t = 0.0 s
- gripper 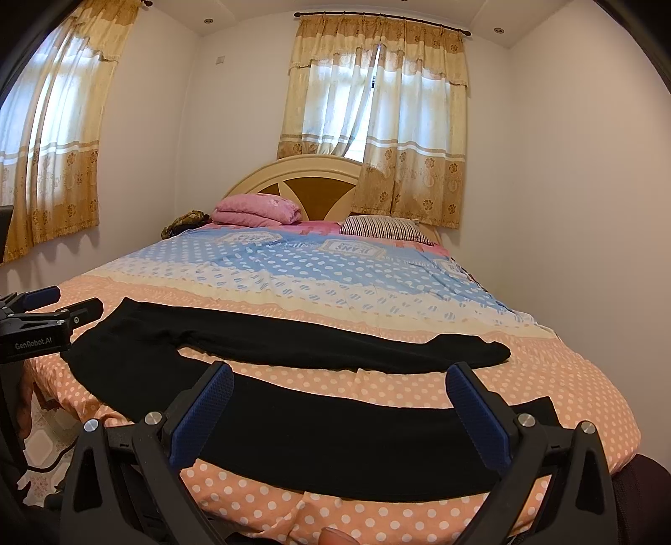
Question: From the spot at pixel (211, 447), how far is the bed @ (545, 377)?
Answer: around 49.8 cm

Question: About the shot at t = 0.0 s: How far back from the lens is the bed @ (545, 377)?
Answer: around 30.6 cm

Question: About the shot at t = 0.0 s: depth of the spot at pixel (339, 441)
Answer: around 24.4 cm

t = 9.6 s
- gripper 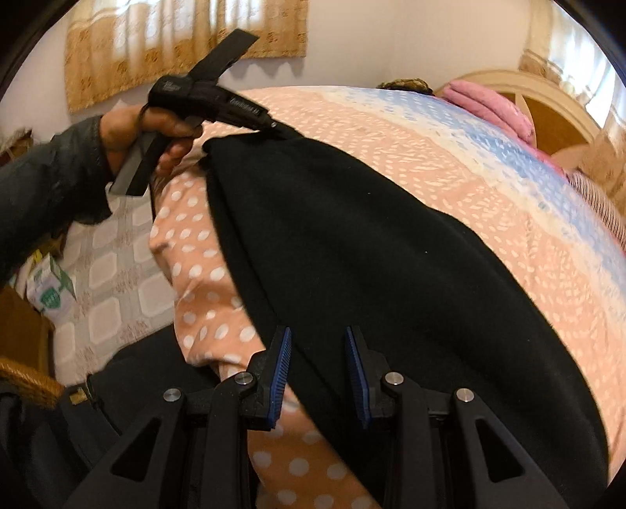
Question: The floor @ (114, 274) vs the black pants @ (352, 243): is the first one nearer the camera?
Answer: no

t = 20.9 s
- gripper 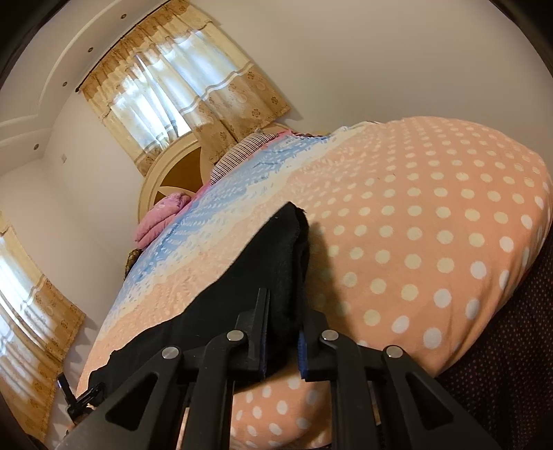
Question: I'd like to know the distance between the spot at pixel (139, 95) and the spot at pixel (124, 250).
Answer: around 177.9 cm

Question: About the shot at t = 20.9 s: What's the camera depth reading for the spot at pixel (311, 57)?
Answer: around 140.7 cm

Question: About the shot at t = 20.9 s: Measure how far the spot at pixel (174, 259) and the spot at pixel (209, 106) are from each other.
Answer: around 152.0 cm

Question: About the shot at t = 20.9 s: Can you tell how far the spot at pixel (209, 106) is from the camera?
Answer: around 153.3 cm

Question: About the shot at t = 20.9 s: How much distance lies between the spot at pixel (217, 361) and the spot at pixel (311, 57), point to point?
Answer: around 219.6 cm

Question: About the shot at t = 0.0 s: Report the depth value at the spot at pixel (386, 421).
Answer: around 26.9 cm

